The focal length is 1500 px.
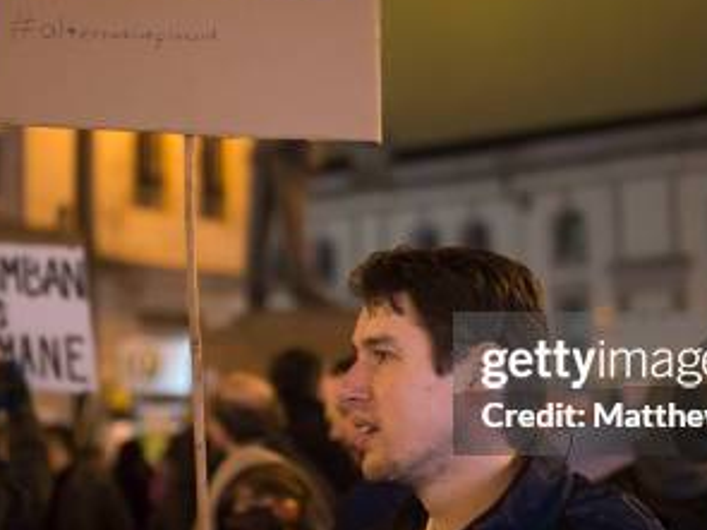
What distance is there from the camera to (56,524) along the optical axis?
8.50m

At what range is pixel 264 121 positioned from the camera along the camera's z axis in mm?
3457

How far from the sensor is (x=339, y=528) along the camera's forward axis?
5.29m

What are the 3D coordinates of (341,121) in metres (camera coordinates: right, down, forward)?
(-0.03, -0.34, 3.50)

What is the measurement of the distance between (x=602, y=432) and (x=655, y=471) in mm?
1344

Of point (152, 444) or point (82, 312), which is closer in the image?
point (82, 312)

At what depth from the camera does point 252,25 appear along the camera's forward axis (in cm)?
344

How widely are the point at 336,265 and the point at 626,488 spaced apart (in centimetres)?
5506

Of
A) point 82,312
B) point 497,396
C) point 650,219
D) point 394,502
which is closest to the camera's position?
point 497,396

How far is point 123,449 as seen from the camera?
10440 millimetres

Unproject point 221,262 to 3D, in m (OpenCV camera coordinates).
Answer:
(-2.36, -0.04, 26.79)

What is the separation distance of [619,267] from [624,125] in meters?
4.85

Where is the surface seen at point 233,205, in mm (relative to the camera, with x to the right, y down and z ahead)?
(-2155, -1077, 26940)

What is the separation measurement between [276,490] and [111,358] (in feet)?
66.7

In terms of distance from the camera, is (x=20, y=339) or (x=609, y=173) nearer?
(x=20, y=339)

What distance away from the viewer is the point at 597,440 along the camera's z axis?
11.2 feet

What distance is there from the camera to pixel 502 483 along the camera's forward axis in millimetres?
2758

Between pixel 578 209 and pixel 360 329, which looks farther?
pixel 578 209

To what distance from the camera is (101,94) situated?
3.37m

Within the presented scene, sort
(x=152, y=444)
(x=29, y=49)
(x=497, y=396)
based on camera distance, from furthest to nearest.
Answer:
(x=152, y=444) → (x=29, y=49) → (x=497, y=396)

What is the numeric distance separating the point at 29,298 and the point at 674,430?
15.7 ft

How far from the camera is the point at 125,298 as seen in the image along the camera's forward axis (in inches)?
979

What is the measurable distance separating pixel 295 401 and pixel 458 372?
4500 millimetres
